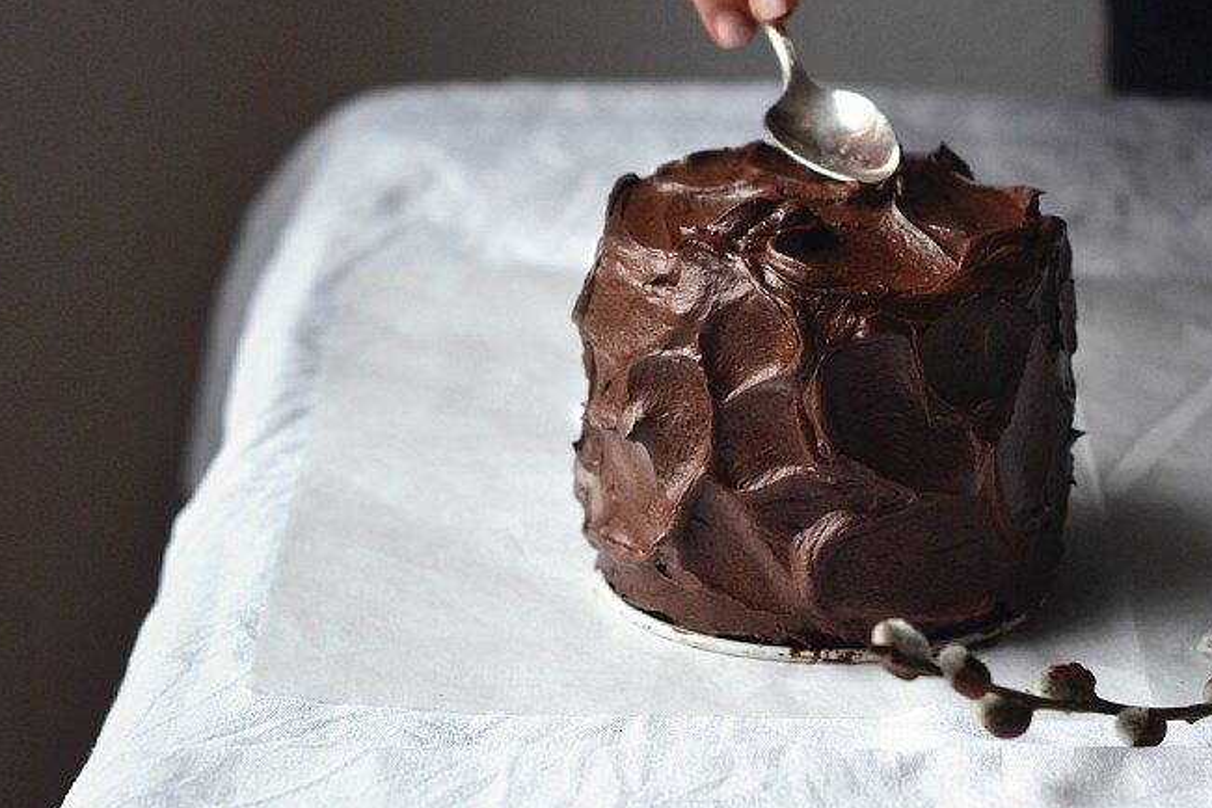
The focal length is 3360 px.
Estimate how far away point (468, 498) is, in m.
0.92
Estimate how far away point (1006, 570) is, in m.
0.85
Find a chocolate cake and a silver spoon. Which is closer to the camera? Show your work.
Chocolate cake: at (823, 397), depth ~ 83.6 cm
Silver spoon: at (829, 123), depth ~ 95.5 cm
Compare the depths: 83.6 < 95.5
Answer: chocolate cake
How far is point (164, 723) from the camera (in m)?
0.81
